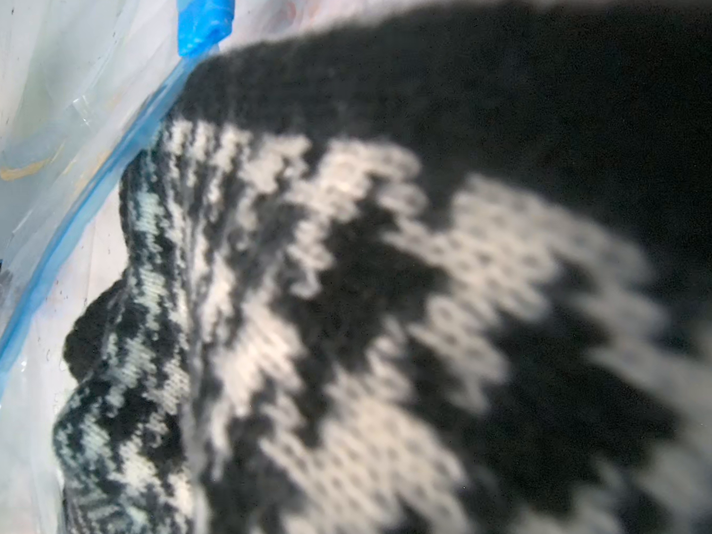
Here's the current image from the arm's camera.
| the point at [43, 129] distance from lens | 27.8 centimetres |
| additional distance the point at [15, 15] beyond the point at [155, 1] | 13.7 centimetres |
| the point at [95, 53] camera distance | 24.3 centimetres |
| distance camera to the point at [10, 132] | 32.7 centimetres |
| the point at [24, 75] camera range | 31.8 centimetres |
